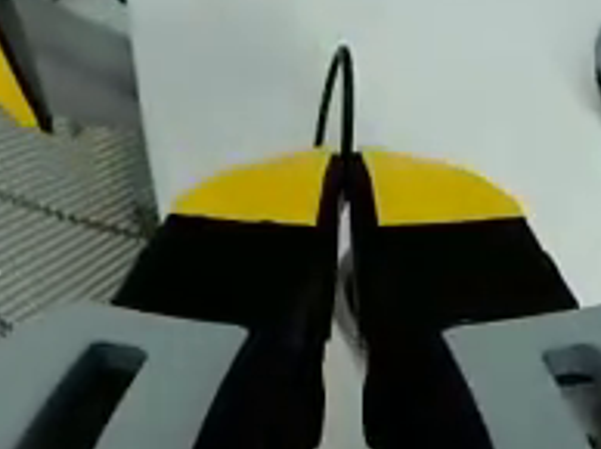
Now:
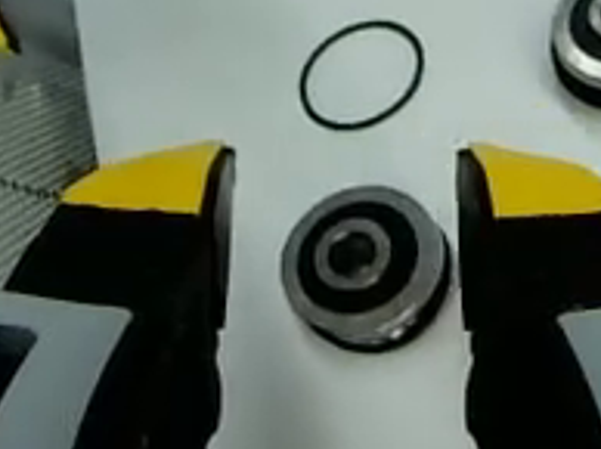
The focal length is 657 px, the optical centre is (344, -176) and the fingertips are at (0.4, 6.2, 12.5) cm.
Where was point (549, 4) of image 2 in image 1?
[593, 27]
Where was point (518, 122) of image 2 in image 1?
[557, 145]
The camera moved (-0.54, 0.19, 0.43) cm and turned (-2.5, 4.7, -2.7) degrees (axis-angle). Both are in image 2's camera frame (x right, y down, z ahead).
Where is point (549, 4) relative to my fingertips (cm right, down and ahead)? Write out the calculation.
Same point in image 1: (593, 27)
Lens distortion: too large to triangulate
Depth by eye ≈ 19.7 cm
Right of the camera ≈ 6.6 cm
Down from the camera ≈ 5.8 cm
From the fingertips = (right, down, depth) - fingertips = (6.6, 5.8, 19.7) - (0.4, 6.2, 12.5) = (6.2, -0.4, 7.2) cm
If I closed now, would that point be between the fingertips? no
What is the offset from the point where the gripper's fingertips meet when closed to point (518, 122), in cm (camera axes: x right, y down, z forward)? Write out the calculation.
Same point in image 1: (557, 145)
Lens distortion: too large to triangulate
Depth by eye ≈ 16.7 cm
Right of the camera ≈ 4.9 cm
Down from the camera ≈ 8.4 cm
From the fingertips = (right, down, depth) - fingertips = (4.9, 8.4, 16.7) - (0.4, 6.2, 12.5) = (4.5, 2.2, 4.2) cm
If I closed now, would that point be between the fingertips? no
